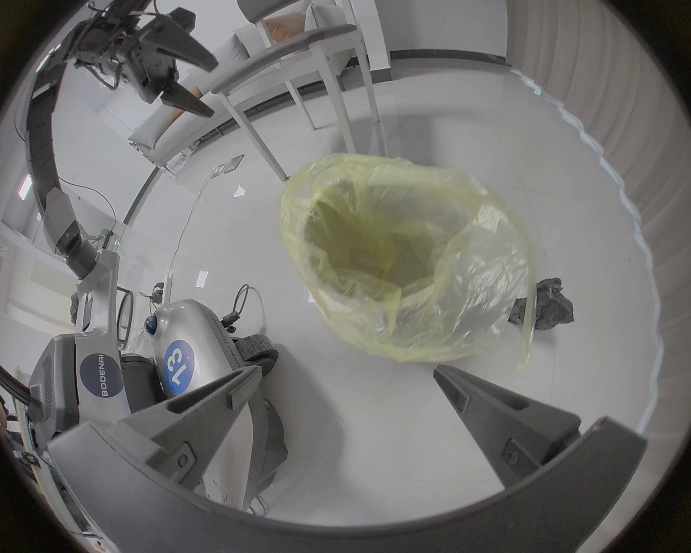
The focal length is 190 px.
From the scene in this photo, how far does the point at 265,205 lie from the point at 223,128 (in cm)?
156.8

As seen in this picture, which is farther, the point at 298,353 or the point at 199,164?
the point at 199,164

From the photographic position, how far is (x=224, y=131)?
4.364ft

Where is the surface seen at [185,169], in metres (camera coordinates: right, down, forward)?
(-1.564, -1.068, 1.316)

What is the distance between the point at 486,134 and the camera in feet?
1.653

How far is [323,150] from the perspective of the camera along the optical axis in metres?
0.703

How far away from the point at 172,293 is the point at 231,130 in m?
1.528

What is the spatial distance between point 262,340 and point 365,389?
0.267 metres

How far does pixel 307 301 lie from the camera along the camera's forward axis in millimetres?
490

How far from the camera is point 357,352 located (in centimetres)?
41.1

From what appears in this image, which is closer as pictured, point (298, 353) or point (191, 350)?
point (191, 350)

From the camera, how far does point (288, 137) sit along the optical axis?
84.6cm

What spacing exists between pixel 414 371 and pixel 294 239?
354mm

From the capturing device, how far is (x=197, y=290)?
65.2 cm

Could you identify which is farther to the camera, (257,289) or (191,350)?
(257,289)

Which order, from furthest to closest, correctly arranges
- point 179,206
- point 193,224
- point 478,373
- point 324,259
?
1. point 179,206
2. point 193,224
3. point 478,373
4. point 324,259

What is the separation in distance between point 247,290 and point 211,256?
30.2 cm

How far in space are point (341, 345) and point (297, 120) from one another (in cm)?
123.6

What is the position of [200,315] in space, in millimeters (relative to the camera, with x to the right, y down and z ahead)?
(-266, 70, 288)

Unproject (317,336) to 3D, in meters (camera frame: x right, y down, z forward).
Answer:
(-0.069, 0.147, 0.451)

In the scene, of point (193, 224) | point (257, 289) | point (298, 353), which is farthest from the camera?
point (193, 224)

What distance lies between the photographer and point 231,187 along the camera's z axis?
32.77 inches

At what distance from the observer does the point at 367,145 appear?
2.093 feet
